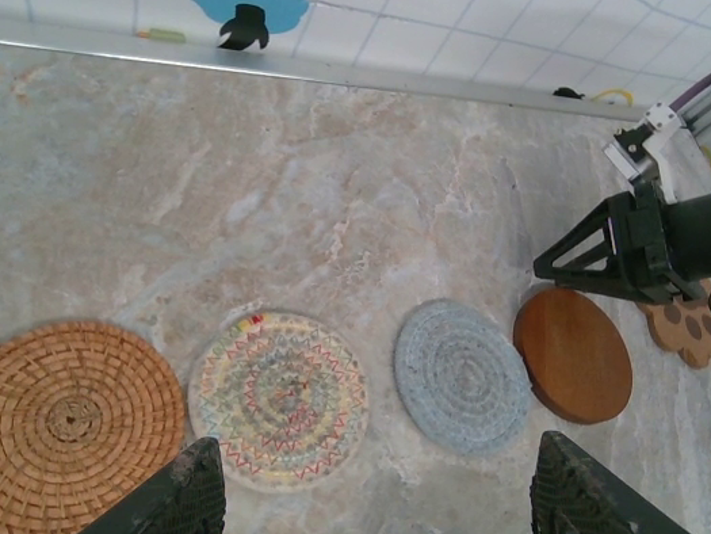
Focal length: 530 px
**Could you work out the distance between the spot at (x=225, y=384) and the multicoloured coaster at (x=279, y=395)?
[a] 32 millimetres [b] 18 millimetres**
a

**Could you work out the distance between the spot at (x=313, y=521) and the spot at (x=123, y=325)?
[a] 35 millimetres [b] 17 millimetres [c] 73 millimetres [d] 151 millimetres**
d

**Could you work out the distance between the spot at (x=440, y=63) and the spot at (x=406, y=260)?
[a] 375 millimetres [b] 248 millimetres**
b

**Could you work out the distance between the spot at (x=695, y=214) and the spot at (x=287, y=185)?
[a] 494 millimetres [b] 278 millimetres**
b

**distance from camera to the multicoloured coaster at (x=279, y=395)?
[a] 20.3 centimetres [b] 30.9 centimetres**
b

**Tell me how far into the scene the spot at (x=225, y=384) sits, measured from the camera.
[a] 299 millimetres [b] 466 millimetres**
a

